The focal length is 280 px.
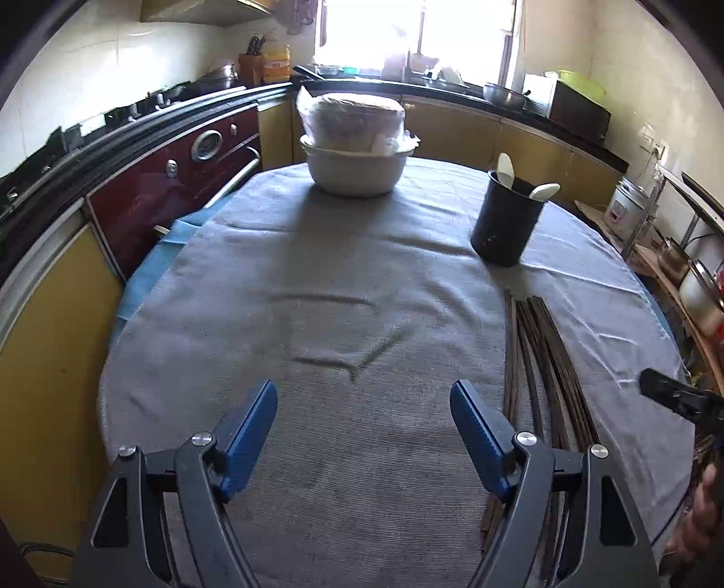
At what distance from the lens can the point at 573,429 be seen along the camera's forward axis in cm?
17.9

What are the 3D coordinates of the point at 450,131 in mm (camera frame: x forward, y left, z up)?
(915, -361, 727)

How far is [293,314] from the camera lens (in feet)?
0.81

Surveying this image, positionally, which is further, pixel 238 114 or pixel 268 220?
pixel 238 114

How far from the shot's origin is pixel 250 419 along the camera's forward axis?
84 millimetres

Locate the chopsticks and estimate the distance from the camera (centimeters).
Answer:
(543, 362), 22.6 centimeters

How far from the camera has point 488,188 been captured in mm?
285

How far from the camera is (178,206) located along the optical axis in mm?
363

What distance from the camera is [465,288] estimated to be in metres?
0.29

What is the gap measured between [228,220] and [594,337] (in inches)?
20.15

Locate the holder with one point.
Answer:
[509,222]

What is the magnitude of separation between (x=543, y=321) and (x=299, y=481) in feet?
0.92

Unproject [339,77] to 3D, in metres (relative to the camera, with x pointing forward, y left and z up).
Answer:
(0.891, 0.097, 1.015)

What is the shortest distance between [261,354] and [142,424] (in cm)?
12.6

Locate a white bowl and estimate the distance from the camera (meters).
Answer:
(360, 168), 0.353 meters

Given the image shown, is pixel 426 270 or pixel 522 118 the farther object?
pixel 522 118

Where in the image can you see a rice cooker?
[627,208]

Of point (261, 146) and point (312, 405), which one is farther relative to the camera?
point (261, 146)

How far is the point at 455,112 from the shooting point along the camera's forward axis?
853 millimetres

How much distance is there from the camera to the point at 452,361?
226 millimetres

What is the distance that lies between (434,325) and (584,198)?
1.45 m
